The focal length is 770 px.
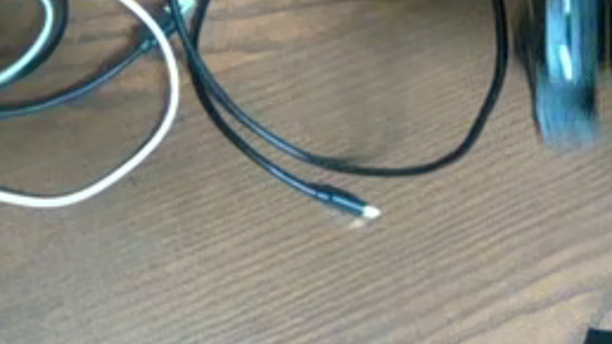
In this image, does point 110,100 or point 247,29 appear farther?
point 247,29

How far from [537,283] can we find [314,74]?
15.4cm

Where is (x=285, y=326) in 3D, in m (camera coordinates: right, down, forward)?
(-0.010, 0.069, 0.357)

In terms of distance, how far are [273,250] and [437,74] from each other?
0.137 m

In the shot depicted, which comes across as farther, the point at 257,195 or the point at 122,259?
the point at 257,195

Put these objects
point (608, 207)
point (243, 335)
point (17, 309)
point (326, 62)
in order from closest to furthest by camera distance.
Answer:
1. point (17, 309)
2. point (243, 335)
3. point (326, 62)
4. point (608, 207)

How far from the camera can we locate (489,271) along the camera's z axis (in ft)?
1.315

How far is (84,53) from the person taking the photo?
0.358 m

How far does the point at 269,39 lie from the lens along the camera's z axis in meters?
0.394

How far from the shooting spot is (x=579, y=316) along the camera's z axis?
0.411 metres

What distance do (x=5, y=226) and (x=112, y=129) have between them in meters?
0.065

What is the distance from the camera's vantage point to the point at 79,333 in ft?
1.069

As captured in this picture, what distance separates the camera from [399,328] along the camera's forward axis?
37.6cm

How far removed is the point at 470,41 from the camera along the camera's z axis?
0.437m

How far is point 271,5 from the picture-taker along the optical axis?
0.400 meters

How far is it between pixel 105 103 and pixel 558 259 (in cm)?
24.4

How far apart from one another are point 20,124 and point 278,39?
0.449 feet

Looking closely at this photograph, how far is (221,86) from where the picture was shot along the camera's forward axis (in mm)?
378

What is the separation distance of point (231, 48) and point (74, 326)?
0.501 ft

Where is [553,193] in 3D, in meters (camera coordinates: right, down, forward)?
(0.131, 0.010, 0.426)

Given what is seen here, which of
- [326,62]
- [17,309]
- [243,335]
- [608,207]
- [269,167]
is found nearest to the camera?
[17,309]

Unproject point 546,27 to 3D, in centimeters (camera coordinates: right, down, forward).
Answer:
(7.5, -4.6, 24.6)
